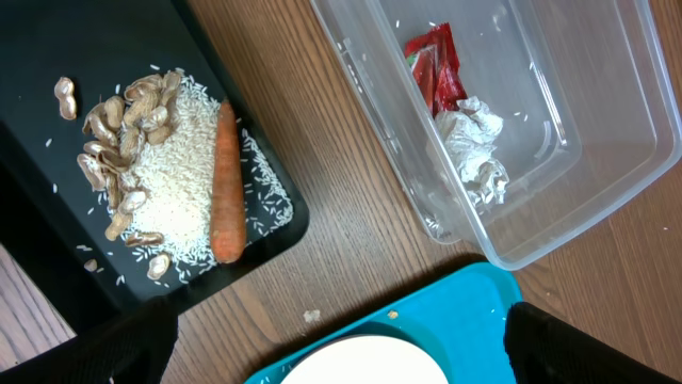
gripper to the red wrapper: go left or go right?

Right.

Estimate the left/right move needed to align the gripper with the carrot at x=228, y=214. Roughly is fine.

Left 87 mm.

how should u move the fingers to reach the black tray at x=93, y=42 (side, height, depth)
Roughly is fine.

Left 187 mm, up 61 mm and forward 210 mm.

After going 200 mm forward, am I still short of the carrot?

No.

Guess how far the red wrapper is from the lens. Roughly is fine.

Approx. 287 mm.

Find the gripper-frame vertical offset from the pointing axis to the red wrapper. Roughly is fine.

Up 54 mm.

